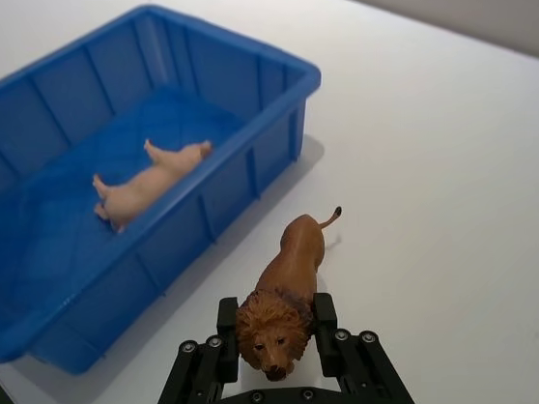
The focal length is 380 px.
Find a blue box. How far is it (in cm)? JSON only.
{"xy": [36, 178], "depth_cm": 29.6}
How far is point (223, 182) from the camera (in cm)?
22.8
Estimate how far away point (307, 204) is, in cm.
27.7
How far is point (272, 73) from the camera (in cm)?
27.2
